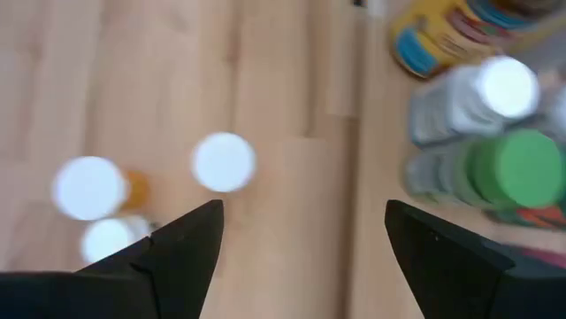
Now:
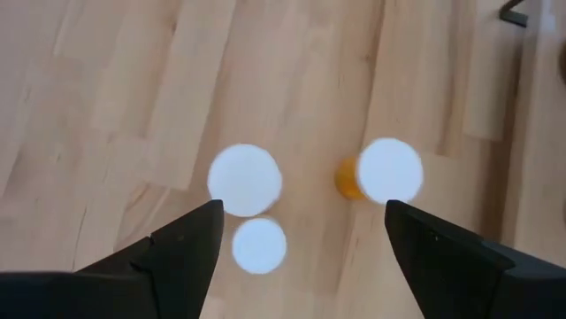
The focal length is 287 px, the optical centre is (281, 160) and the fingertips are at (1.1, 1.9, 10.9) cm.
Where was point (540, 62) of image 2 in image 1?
[371, 44]
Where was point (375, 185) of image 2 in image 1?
[211, 176]
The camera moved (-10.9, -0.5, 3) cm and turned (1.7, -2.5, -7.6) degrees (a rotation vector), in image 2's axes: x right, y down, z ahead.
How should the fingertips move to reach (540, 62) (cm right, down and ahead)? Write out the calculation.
In image 1: (371, 44)
Lens distortion: small
Without the rotation = (371, 44) rotated by (-1.7, 2.5, 7.6) degrees = (398, 66)
Parallax in x = 398 - 540 = -142 px
Pixels from centre = 398 - 281 = 117 px
Depth = (focal length × move right - pixels from centre × move ahead) / parallax = (287 × (-10.9) - 117 × 3) / (-142) = (-3128.3 - 351) / (-142) = -3479.3 / (-142) = 24.5 cm
Right of the camera ≈ 22.4 cm
Down from the camera ≈ -8.4 cm
Offset = (right, down, depth) - fingertips = (22.4, -8.4, 24.5) - (1.1, 1.9, 10.9) = (21.3, -10.3, 13.6) cm
Is that point where the fingertips would close? no
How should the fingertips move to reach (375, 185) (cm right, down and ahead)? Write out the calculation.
In image 1: (211, 176)
Lens distortion: small
Without the rotation = (211, 176) rotated by (-1.7, 2.5, 7.6) degrees = (222, 176)
Parallax in x = 222 - 375 = -153 px
Pixels from centre = 222 - 281 = -59 px
Depth = (focal length × move right - pixels from centre × move ahead) / parallax = (287 × (-10.9) - (-59) × 3) / (-153) = (-3128.3 - (-177)) / (-153) = -2951.3 / (-153) = 19.3 cm
Right of the camera = (x - centre x) × depth / focal length = (375 - 281) × 19.3 / 287 = 6.3 cm
Down from the camera = (y - centre y) × depth / focal length = (185 - 160) × 19.3 / 287 = 1.7 cm
Offset = (right, down, depth) - fingertips = (6.3, 1.7, 19.3) - (1.1, 1.9, 10.9) = (5.2, -0.2, 8.4) cm
Is that point where the fingertips would close? no
